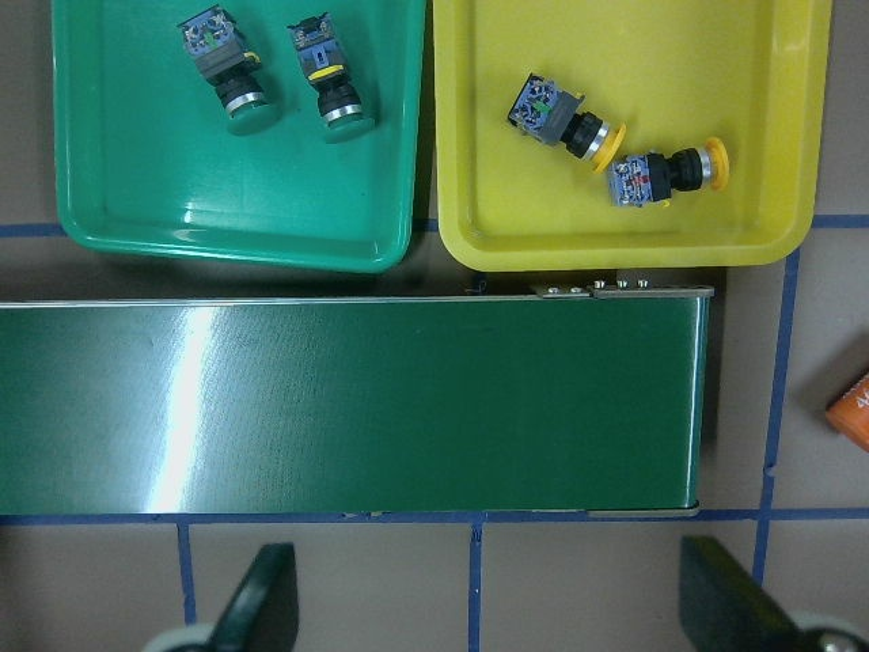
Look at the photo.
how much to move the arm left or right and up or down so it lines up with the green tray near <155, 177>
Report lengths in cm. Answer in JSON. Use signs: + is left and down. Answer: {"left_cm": 22.1, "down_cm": -13.3}
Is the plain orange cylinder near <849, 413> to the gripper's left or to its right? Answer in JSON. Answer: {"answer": "right"}
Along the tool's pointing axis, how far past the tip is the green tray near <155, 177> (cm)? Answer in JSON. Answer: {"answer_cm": 32.3}
